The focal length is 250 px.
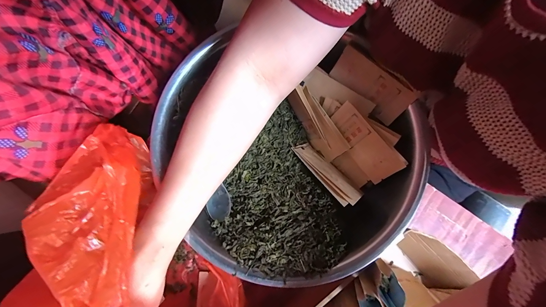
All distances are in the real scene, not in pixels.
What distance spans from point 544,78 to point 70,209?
40.8 centimetres

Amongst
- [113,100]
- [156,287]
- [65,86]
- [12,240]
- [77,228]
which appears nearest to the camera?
[77,228]

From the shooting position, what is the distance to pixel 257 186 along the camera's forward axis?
33.3cm

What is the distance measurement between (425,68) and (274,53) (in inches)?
6.18

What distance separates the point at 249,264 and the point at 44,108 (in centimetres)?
27.2

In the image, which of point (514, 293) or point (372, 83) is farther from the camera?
point (372, 83)

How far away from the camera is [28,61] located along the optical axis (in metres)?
0.24

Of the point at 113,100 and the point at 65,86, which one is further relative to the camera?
the point at 113,100

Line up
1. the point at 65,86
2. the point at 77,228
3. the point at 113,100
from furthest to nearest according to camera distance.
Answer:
the point at 113,100 > the point at 65,86 > the point at 77,228

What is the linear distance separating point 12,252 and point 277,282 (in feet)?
2.23

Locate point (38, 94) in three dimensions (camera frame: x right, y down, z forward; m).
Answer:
(-0.227, -0.057, 0.240)

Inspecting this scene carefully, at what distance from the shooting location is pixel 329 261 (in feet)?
0.96

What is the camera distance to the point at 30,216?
8.92 inches

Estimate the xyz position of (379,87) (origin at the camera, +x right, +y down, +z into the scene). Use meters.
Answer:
(0.140, -0.087, 0.325)

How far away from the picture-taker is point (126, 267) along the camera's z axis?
0.22 meters

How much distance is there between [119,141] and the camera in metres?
0.26

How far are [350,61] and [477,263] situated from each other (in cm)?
36.5

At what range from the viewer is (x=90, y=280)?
0.707 ft

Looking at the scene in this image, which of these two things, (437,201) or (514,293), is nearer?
(514,293)

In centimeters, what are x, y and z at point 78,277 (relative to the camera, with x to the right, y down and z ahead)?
(-16.6, 10.6, 21.2)

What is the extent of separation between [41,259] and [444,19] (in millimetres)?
393

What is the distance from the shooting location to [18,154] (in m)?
0.25

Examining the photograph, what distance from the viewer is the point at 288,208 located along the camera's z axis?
0.32 meters
